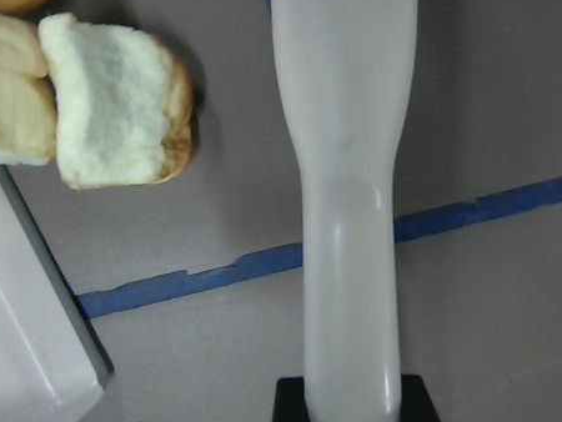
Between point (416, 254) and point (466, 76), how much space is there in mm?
65

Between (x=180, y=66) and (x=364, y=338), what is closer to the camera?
(x=364, y=338)

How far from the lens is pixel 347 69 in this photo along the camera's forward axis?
0.144 meters

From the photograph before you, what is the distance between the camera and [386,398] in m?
0.142

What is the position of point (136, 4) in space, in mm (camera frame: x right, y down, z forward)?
(-50, -71, 202)

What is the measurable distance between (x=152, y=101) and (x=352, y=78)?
80 millimetres

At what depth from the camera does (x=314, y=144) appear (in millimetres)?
147

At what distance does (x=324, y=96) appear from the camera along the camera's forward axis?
145mm

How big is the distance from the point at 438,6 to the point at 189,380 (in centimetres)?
16.1

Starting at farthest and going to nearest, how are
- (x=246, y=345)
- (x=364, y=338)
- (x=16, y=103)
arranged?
1. (x=246, y=345)
2. (x=16, y=103)
3. (x=364, y=338)

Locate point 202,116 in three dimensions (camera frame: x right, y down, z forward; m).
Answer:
(-0.027, -0.033, 0.206)

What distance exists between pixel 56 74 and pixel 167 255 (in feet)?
0.237

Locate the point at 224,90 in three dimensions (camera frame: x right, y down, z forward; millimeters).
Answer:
(-20, -42, 204)

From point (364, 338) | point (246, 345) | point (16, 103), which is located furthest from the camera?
point (246, 345)

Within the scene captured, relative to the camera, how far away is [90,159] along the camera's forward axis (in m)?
0.198

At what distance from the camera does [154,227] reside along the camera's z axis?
8.38 inches

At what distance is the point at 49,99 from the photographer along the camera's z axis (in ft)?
0.652

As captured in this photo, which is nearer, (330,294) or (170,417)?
(330,294)

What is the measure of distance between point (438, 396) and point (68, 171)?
0.509 feet

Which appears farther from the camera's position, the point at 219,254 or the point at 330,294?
the point at 219,254

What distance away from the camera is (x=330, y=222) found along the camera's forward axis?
0.474ft

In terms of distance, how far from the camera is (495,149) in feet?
0.666

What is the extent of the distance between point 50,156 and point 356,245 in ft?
0.391
